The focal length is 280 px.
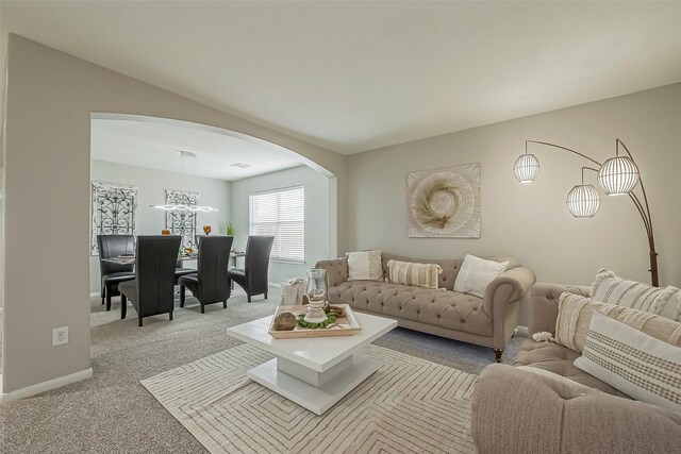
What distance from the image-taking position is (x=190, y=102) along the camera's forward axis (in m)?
2.80

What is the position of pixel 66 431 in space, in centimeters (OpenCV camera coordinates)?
(-157, 117, 159)

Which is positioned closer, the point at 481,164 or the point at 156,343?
the point at 156,343

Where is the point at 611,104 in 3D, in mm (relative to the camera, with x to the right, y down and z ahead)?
(2613, -1181, 2686)

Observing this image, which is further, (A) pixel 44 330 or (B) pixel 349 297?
(B) pixel 349 297

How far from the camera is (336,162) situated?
4.58 m

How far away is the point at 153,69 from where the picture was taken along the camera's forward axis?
2291mm

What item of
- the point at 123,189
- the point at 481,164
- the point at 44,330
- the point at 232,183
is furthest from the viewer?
the point at 232,183

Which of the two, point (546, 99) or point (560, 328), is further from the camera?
point (546, 99)

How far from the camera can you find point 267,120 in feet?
10.8

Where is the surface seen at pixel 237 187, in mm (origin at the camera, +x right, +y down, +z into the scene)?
(-2525, -968, 6844)

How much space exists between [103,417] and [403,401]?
1888 millimetres

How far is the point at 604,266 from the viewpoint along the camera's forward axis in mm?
2697

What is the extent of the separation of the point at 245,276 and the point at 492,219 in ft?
11.9

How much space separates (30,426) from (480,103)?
13.8 ft

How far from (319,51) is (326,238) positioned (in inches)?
134

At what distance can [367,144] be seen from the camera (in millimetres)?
4152

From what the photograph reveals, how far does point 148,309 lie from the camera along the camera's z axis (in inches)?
132

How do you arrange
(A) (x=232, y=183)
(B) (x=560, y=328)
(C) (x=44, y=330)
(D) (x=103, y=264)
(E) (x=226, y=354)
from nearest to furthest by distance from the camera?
(B) (x=560, y=328), (C) (x=44, y=330), (E) (x=226, y=354), (D) (x=103, y=264), (A) (x=232, y=183)

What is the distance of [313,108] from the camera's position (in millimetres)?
2986

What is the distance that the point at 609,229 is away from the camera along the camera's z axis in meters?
2.69

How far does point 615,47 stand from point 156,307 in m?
4.99

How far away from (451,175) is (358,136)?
4.44ft
